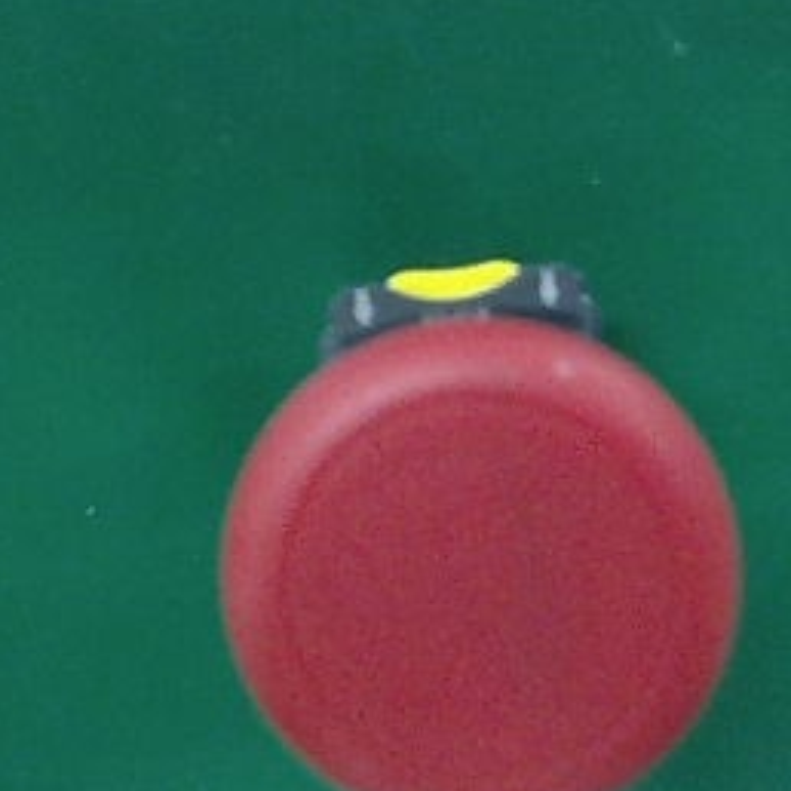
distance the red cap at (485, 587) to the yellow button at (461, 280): 4 centimetres
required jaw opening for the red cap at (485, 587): 5 centimetres
